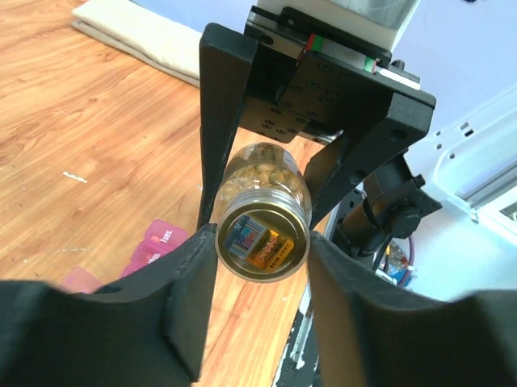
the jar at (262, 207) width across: 0.048 m.
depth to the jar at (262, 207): 0.128 m.
